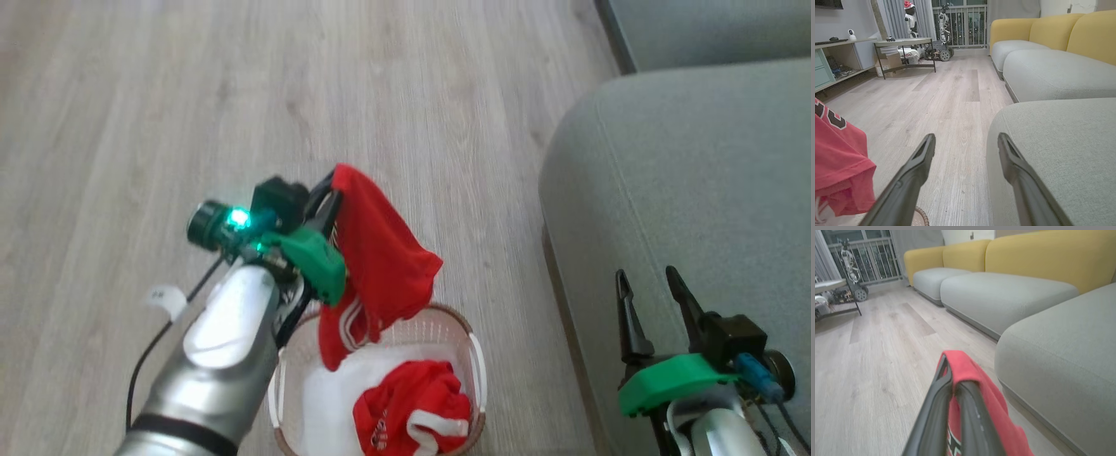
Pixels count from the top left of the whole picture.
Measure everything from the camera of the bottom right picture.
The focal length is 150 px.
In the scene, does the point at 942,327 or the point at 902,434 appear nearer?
the point at 902,434

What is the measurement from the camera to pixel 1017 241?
135.3cm

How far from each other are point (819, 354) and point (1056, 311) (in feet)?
5.77

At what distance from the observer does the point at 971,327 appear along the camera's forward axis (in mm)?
1398

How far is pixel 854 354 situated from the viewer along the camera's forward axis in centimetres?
118.5

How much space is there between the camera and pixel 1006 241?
1472 mm

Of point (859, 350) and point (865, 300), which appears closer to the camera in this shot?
point (859, 350)

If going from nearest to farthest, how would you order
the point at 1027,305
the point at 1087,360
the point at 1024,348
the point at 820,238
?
1. the point at 1087,360
2. the point at 1024,348
3. the point at 1027,305
4. the point at 820,238

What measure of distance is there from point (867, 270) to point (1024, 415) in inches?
157.84

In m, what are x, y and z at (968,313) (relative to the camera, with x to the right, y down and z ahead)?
(0.025, -0.249, 1.290)

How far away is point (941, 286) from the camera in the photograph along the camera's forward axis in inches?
65.13

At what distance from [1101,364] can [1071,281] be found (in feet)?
3.02

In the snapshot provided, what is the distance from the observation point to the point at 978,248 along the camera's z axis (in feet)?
5.97

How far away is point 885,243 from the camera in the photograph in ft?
10.24

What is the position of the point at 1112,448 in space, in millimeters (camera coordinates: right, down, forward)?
(355, 255, 365)

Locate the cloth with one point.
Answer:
(971,377)

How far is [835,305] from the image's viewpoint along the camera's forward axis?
8.580 ft

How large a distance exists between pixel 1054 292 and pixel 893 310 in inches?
75.13
